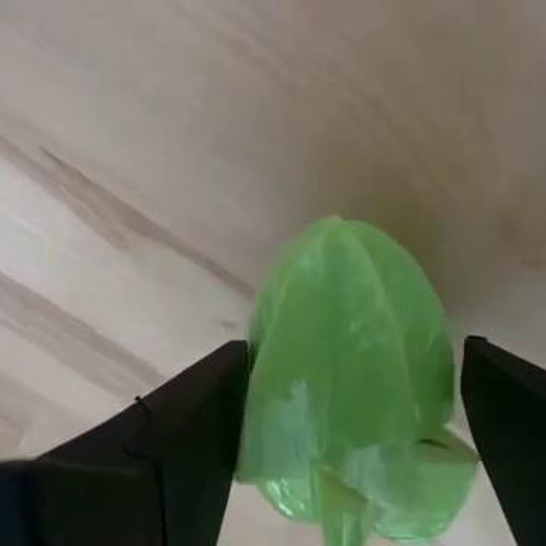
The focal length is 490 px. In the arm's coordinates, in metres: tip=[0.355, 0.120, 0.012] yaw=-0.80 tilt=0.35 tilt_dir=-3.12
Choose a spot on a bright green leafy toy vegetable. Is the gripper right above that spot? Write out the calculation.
Bright green leafy toy vegetable: pixel (355, 461)
Spot straight below the gripper: (351, 359)
Error right in the picture ≈ 0.005 m
Error up in the picture ≈ -0.002 m
Picture right, in the arm's axes = (cos(yaw), sin(yaw)) = (cos(-0.80), sin(-0.80)) = (0.697, -0.717)
Picture up, in the arm's axes = (-sin(yaw), cos(yaw)) = (0.717, 0.697)
Move = error right × picture right + error up × picture up = 0.005 × (0.697, -0.717) + (-0.002) × (0.717, 0.697) = (0.002, -0.005) m
Target = tip + move = (0.355, 0.120) + (0.002, -0.005) = (0.357, 0.115) m
Distance to move = √(0.002² + (-0.005)²) = 0.005 m
Lined up (within 0.02 m)? 0.005 < 0.02, so yes
